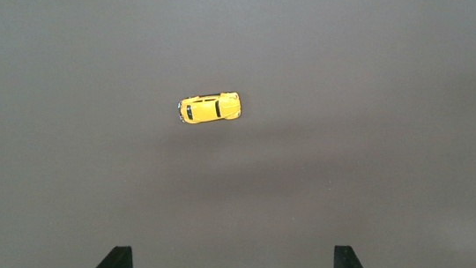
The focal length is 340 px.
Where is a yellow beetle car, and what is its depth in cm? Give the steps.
Pixel: (204, 108)
Edges: (179, 111), (240, 104)
Size in the image = √((240 − 179)² + (111 − 104)²) = 61 px
Physical size ≈ 10.7 cm
Depth = focal length × physical size / size in the image = 340 × 10.7 / 61 = 59.6 cm
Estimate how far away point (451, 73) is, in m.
0.613
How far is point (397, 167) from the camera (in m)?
0.654
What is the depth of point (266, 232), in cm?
68.1
